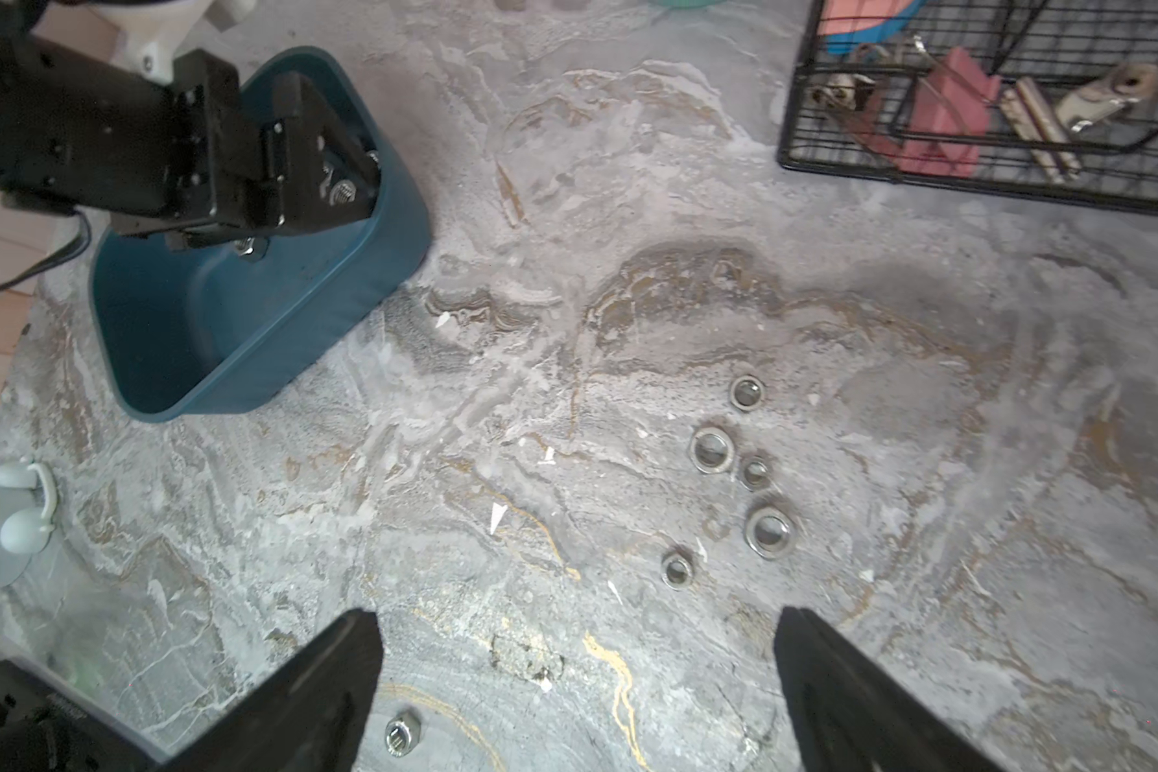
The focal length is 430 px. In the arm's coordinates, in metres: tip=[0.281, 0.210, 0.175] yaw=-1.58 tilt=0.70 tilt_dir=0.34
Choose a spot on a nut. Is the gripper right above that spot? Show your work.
Nut: pixel (712, 449)
Where the gripper would land: (661, 533)
Error right in the picture ≈ 0.030 m
Error up in the picture ≈ 0.044 m
Picture right, in the arm's axes = (cos(yaw), sin(yaw)) = (cos(-1.58), sin(-1.58)) = (-0.009, -1.000)
Picture up, in the arm's axes = (-sin(yaw), cos(yaw)) = (1.000, -0.009)
Move = error right * picture right + error up * picture up = 0.030 * (-0.009, -1.000) + 0.044 * (1.000, -0.009) = (0.044, -0.030) m
Target = tip + move = (0.281, 0.210) + (0.044, -0.030) = (0.325, 0.180) m
Distance to move = sqrt(0.044^2 + (-0.030)^2) = 0.053 m
Lined up (within 0.02 m)? 0.053 >= 0.02, so no
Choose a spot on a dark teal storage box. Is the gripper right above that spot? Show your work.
Dark teal storage box: pixel (214, 325)
Where the gripper would land: (661, 533)
Error right in the picture ≈ -0.365 m
Error up in the picture ≈ 0.141 m
Picture right, in the arm's axes = (cos(yaw), sin(yaw)) = (cos(-1.58), sin(-1.58)) = (-0.009, -1.000)
Picture up, in the arm's axes = (-sin(yaw), cos(yaw)) = (1.000, -0.009)
Move = error right * picture right + error up * picture up = -0.365 * (-0.009, -1.000) + 0.141 * (1.000, -0.009) = (0.144, 0.364) m
Target = tip + move = (0.281, 0.210) + (0.144, 0.364) = (0.425, 0.574) m
Distance to move = sqrt(0.144^2 + 0.364^2) = 0.391 m
Lined up (within 0.02 m)? 0.391 >= 0.02, so no
